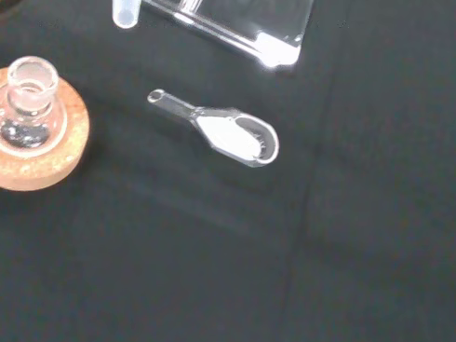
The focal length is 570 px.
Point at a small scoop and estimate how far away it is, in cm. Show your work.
Pixel: (237, 134)
Endpoints: (152, 92), (277, 154)
Apparent size = sqrt((277 - 152)^2 + (154 - 92)^2) = 140 px
Actual size: about 10.8 cm
Depth = focal length * actual size / apparent size = 570 * 10.8 / 140 = 44.0 cm
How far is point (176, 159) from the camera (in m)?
0.430
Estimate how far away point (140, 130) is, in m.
0.427
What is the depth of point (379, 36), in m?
0.543
